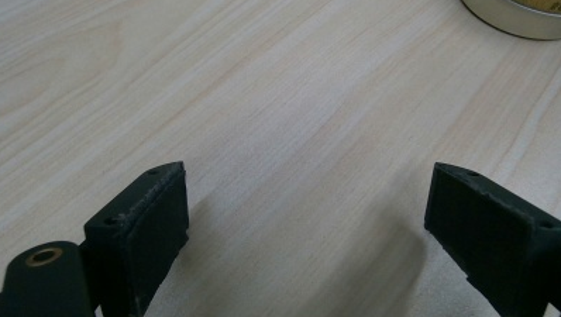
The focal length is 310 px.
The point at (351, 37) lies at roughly 5.8in from the camera.
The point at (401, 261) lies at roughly 4.1in from the camera.
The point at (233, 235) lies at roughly 4.2in from the camera.
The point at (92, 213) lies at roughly 4.3in from the camera.
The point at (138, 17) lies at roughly 6.0in from the camera.
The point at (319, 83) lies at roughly 5.3in from the camera.
